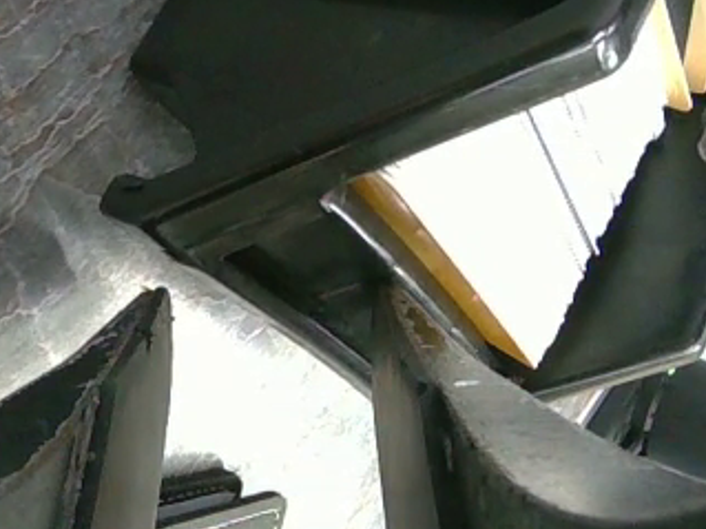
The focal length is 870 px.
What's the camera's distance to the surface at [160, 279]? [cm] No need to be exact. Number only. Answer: 16
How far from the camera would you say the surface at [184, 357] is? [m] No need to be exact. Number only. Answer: 0.18
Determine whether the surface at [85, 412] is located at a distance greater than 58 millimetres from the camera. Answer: yes
